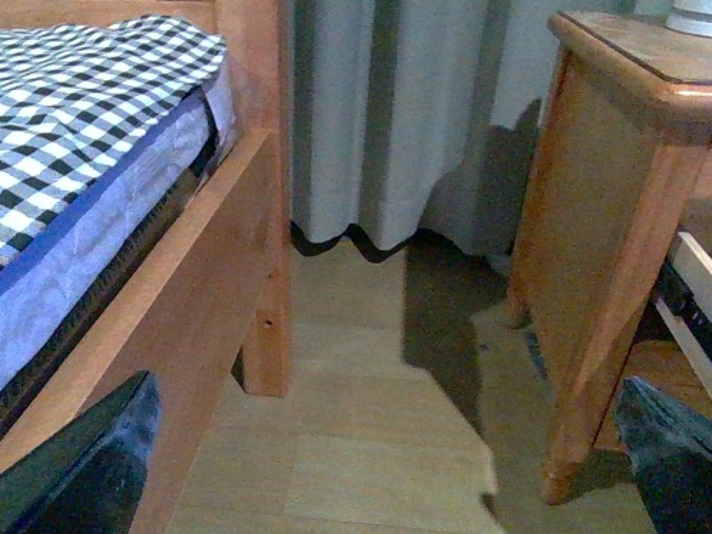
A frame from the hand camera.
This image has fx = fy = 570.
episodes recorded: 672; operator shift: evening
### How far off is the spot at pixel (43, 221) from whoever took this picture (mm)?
246

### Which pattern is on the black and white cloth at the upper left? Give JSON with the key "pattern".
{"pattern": "checked"}

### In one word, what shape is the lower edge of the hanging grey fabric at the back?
Wavy

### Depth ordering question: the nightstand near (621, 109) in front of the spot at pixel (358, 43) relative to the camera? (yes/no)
yes

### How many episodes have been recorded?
672 episodes

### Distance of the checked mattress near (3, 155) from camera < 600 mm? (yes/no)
yes

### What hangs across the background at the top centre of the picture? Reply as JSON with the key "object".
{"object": "curtain"}

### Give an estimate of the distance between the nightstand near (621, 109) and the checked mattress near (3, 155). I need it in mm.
494

